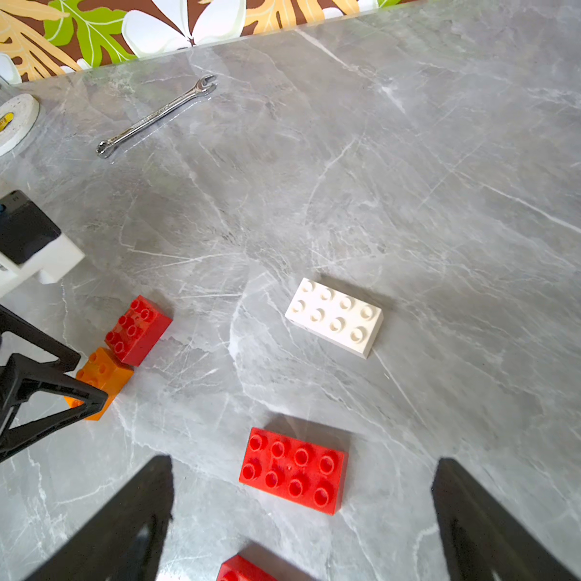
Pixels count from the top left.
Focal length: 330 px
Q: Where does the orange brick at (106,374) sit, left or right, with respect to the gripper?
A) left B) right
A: A
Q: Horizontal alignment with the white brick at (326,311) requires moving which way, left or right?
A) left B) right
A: B
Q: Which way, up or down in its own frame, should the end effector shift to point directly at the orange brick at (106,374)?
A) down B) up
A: A
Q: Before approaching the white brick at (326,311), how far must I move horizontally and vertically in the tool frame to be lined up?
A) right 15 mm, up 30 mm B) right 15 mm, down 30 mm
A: B
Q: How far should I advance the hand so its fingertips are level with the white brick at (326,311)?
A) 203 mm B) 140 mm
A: B
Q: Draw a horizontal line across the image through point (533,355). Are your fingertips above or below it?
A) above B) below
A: B
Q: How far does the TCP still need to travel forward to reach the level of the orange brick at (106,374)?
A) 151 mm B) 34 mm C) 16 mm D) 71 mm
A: A
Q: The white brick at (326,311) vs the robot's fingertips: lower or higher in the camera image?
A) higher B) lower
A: A
